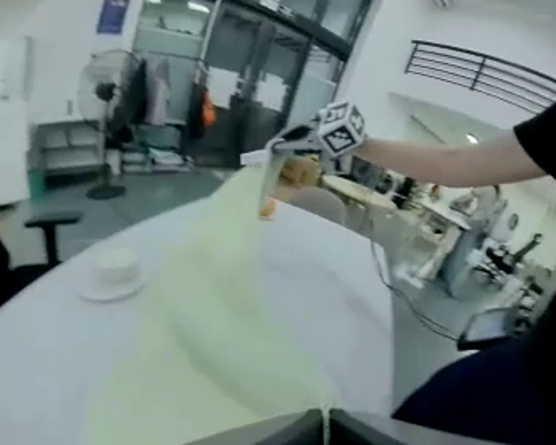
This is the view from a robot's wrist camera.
distance camera to the surface at 510,107 - 277.3 cm.
the surface at 339,418 depth - 7.3 cm.
viewer distance to the surface at 123,237 - 55.9 cm.
the surface at 510,107 distance from the surface at 339,418 - 482.7 cm.
the surface at 200,189 or the surface at 142,341 farther away - The surface at 200,189.
depth of the surface at 173,166 - 337.9 cm.
estimated depth of the surface at 332,361 - 35.6 cm.
est. distance the surface at 173,166 to the surface at 200,189 - 64.3 cm.
